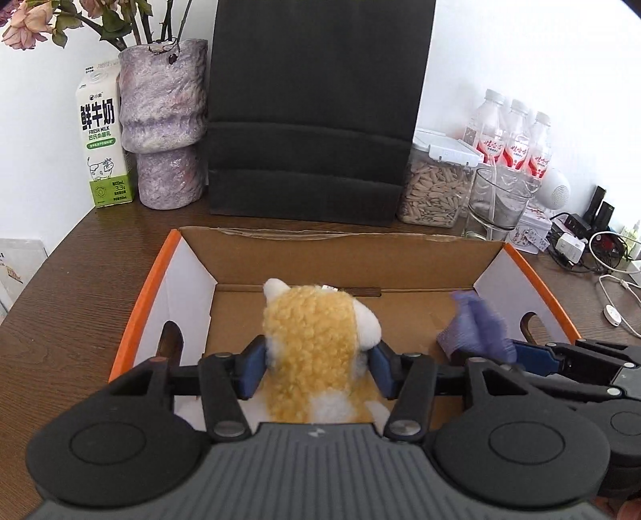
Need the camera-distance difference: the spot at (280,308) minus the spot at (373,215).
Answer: about -26.5 centimeters
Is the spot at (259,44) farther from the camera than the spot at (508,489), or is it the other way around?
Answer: the spot at (259,44)
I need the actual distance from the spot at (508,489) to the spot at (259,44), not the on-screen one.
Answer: about 39.0 centimeters
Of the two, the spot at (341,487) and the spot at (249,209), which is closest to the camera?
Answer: the spot at (341,487)
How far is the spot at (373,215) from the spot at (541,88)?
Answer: about 42.0 centimeters
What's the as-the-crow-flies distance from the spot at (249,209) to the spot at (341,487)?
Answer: about 38.1 centimeters
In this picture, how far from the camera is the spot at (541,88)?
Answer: about 35.6 centimeters
